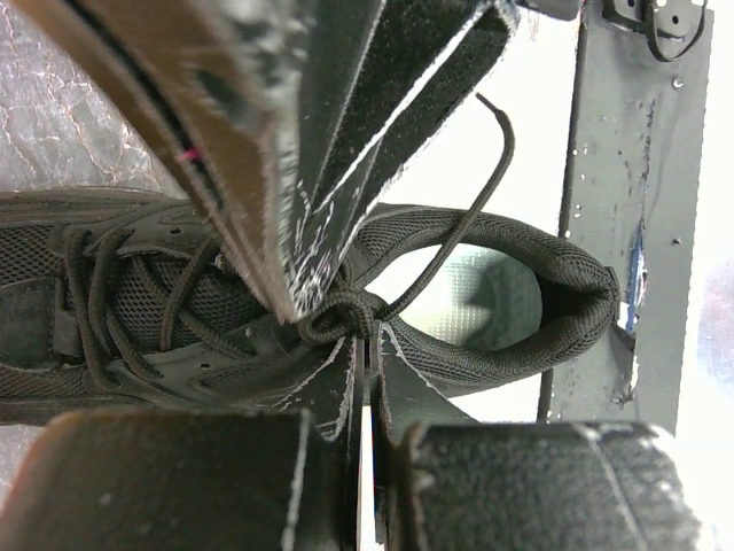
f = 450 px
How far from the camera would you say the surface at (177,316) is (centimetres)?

13 centimetres

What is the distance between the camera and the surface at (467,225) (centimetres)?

16 centimetres

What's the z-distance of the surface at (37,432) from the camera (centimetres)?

20 centimetres

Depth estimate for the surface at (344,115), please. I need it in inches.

3 inches

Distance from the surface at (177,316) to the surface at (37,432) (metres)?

0.13 metres

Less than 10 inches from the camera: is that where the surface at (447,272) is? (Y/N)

Y

